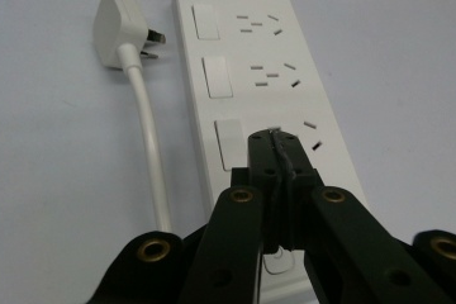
**Question:** how wide the switch at column 217, row 77 is (millimeters)? Leave out the unit.
**Answer:** 13

